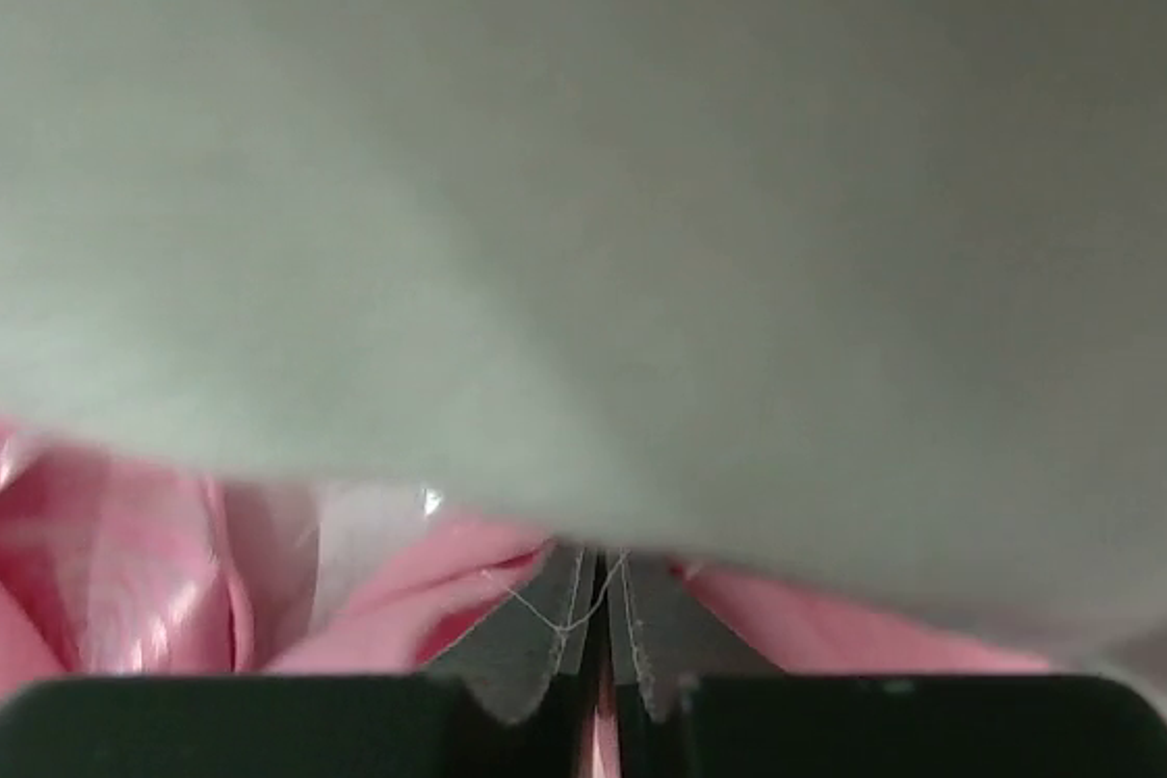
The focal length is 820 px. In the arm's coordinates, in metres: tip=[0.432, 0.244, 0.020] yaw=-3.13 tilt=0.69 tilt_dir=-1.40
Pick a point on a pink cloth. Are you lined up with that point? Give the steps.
Pink cloth: pixel (90, 558)
Spot straight below the gripper: (606, 518)
Gap right in the image: about -0.110 m
Gap up in the image: about -0.013 m
Image right, in the arm's axes = (cos(yaw), sin(yaw)) = (cos(-3.13), sin(-3.13)) = (-1.000, -0.012)
Image up, in the arm's axes = (-sin(yaw), cos(yaw)) = (0.012, -1.000)
Move = gap right * image right + gap up * image up = -0.110 * (-1.000, -0.012) + (-0.013) * (0.012, -1.000) = (0.110, 0.014) m
Goal = tip + move = (0.432, 0.244) + (0.110, 0.014) = (0.542, 0.258) m
Distance to move = sqrt(0.110^2 + 0.014^2) = 0.111 m
Lined up (within 0.02 m)? 0.111 >= 0.02, so no
